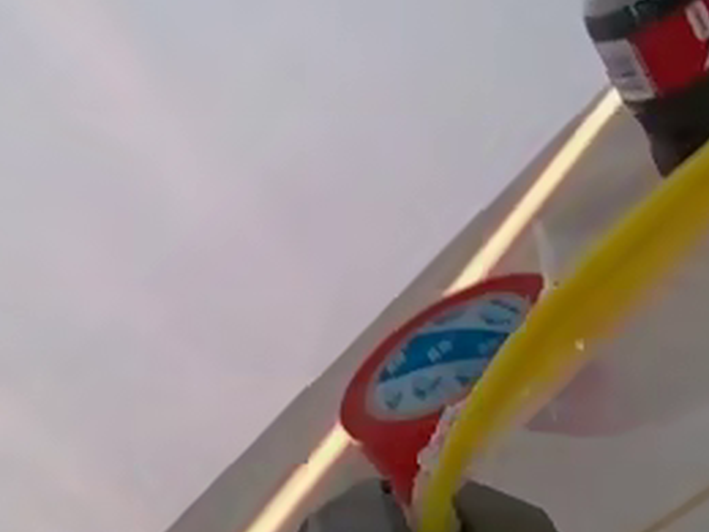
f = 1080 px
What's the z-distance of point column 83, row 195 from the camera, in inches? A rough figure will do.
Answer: It's about 30 inches away.
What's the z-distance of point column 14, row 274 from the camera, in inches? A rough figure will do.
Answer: It's about 29 inches away.
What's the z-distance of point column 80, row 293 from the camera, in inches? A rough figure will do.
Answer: It's about 30 inches away.
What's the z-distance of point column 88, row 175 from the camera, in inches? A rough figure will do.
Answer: It's about 30 inches away.
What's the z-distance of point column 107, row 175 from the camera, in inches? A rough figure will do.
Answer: It's about 30 inches away.
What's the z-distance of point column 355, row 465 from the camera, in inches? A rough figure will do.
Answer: It's about 21 inches away.
